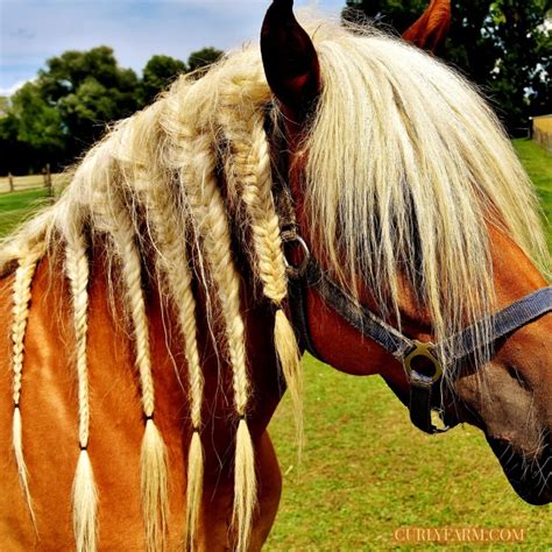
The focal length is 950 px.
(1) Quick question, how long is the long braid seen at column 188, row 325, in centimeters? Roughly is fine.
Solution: about 45 cm
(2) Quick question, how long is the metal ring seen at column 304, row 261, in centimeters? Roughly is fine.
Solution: about 5 cm
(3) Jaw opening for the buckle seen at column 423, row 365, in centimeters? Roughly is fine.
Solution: about 6 cm
